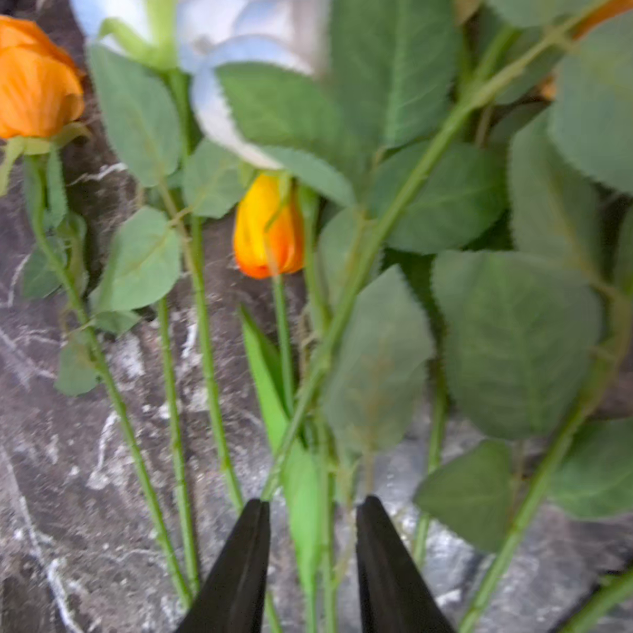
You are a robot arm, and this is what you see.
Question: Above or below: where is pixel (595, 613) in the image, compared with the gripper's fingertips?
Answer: Pixel (595, 613) appears below the gripper's fingertips in the image.

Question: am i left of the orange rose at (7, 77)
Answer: no

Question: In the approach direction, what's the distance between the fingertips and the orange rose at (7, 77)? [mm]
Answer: Close to 163 millimetres.

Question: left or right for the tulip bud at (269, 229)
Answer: It's left for the tulip bud at (269, 229).

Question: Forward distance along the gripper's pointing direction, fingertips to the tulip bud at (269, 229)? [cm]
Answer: I'd say 8.1 centimetres.

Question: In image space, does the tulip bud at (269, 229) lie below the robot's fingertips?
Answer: No.

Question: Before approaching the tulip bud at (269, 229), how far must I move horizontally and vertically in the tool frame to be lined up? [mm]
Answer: Go 16 millimetres left and 53 millimetres up.

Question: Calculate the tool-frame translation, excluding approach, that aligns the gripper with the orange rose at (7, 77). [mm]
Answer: Go 165 millimetres left and 111 millimetres up.

